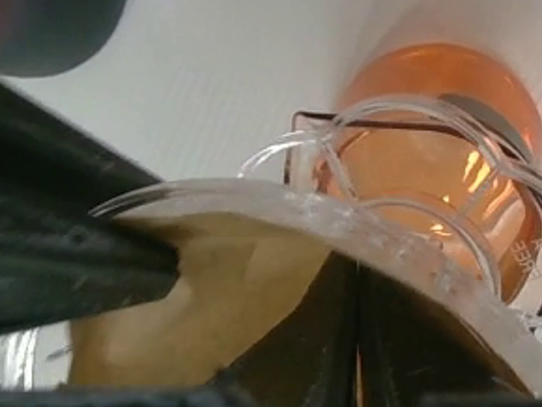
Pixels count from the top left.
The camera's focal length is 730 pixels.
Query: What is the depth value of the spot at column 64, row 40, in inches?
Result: 11.9 inches
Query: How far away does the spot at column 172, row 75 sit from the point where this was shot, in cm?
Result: 32.5 centimeters
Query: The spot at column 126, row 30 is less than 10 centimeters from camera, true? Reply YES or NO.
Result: NO
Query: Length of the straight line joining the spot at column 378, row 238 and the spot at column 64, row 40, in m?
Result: 0.230 meters
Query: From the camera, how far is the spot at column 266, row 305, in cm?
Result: 13.2 centimeters
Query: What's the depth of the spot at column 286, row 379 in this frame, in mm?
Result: 83 millimeters
